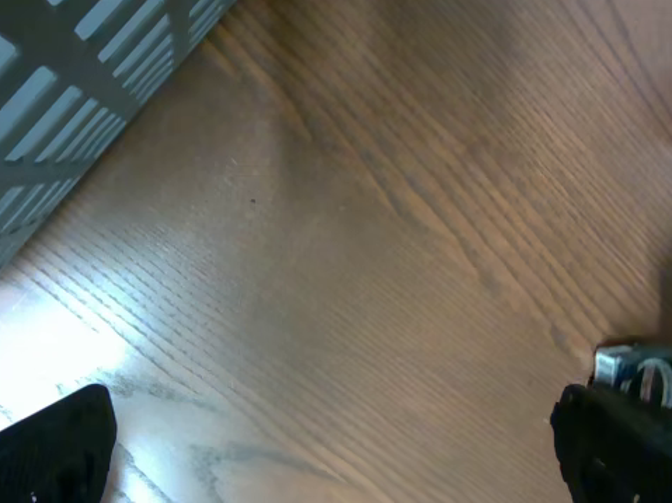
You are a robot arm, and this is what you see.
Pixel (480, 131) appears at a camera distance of thirty-three centimetres.
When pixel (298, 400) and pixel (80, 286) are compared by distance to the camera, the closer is pixel (80, 286).
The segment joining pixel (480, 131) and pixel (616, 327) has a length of twenty-one centimetres.
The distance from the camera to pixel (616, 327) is thirty-eight centimetres.
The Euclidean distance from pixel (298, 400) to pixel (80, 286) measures sixteen centimetres.
